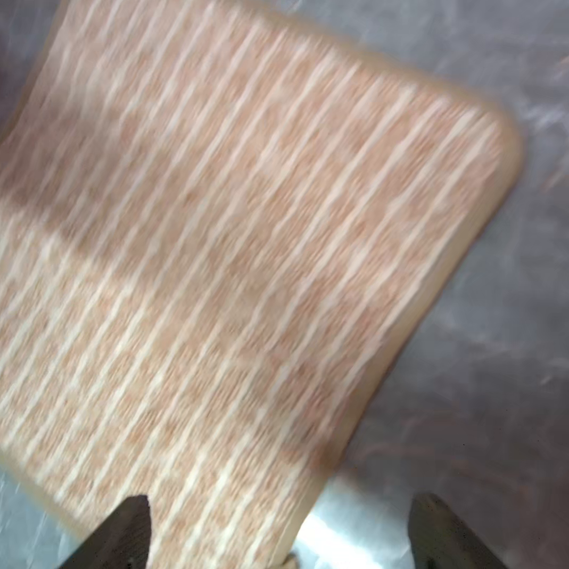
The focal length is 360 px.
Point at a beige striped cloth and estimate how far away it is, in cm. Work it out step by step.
Location: (165, 291)
Edge pixels: (44, 502), (313, 32)
Apparent size = √((313 − 44)² + (502 − 32)²) = 542 px
Real size ≈ 25.2 cm
Distance from the camera = focal length × real size / apparent size = 360 × 25.2 / 542 = 16.7 cm
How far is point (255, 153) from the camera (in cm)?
17.2
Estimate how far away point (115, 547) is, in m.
0.079
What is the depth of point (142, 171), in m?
0.183
